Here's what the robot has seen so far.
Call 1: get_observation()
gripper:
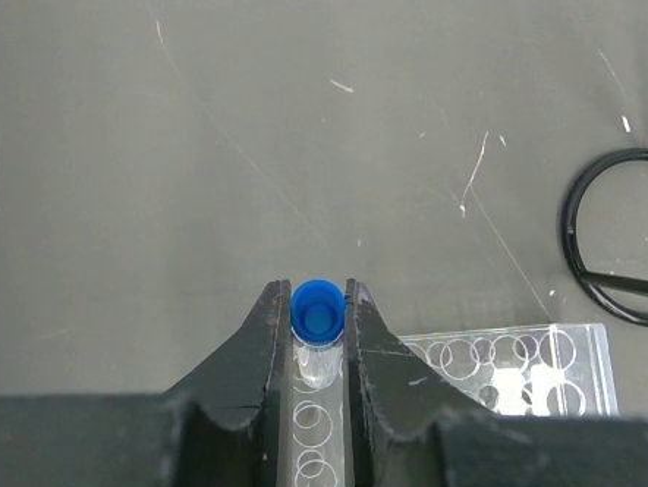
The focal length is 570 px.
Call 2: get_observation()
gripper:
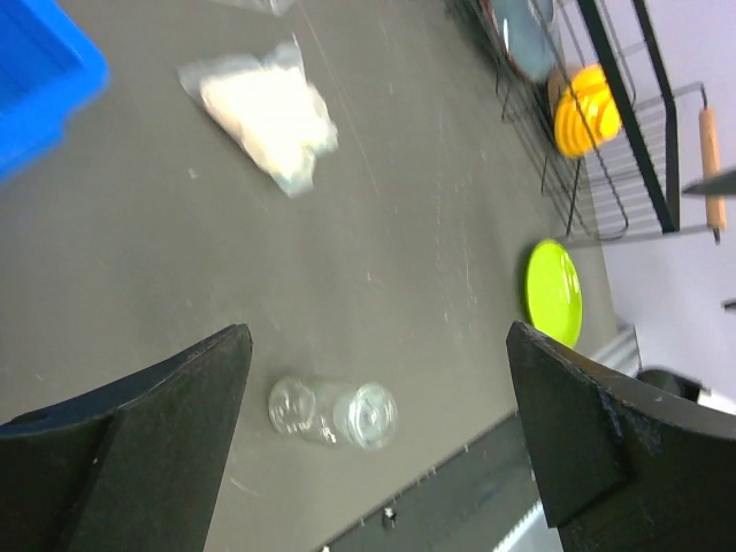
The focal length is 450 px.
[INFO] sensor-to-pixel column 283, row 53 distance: 14.2in
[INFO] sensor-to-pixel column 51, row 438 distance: 2.4in
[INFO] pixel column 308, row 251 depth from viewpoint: 14.2in
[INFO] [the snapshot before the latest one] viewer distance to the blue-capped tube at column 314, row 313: 5.1in
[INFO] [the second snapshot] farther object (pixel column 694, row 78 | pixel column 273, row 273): pixel column 694, row 78
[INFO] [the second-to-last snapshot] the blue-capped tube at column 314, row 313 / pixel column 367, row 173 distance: 5.4in
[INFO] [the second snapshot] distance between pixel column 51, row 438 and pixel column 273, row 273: 10.9in
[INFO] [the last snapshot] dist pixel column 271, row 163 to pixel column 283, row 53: 4.3in
